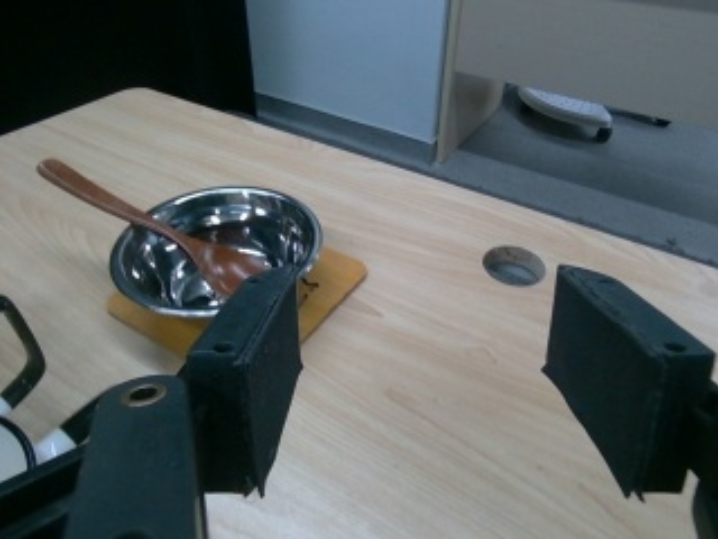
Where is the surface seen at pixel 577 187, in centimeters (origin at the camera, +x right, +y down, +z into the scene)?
(71.8, -26.8, 155.6)

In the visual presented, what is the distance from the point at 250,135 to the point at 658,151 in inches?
68.04

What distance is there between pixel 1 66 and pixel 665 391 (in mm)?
1615

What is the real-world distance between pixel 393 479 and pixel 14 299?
298 millimetres

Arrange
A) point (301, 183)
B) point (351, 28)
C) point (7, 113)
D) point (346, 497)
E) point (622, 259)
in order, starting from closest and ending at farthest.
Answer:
point (346, 497) < point (622, 259) < point (301, 183) < point (7, 113) < point (351, 28)

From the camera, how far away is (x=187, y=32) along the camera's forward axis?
143.4cm

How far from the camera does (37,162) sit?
506 mm

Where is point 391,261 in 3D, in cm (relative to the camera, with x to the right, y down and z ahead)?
(2.7, -0.6, 38.9)

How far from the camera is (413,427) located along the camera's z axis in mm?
279

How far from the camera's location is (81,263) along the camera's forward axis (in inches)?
15.26

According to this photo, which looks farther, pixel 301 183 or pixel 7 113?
pixel 7 113

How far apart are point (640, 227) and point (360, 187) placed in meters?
1.24

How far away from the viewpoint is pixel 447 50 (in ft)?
4.73

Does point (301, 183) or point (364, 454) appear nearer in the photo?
point (364, 454)

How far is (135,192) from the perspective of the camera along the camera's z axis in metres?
0.47

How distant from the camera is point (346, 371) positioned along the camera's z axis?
1.010ft

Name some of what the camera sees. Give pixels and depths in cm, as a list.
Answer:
- coaster (330, 275): 37.2 cm
- spoon (135, 221): 33.7 cm
- bowl (250, 236): 37.3 cm

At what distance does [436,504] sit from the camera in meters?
0.24
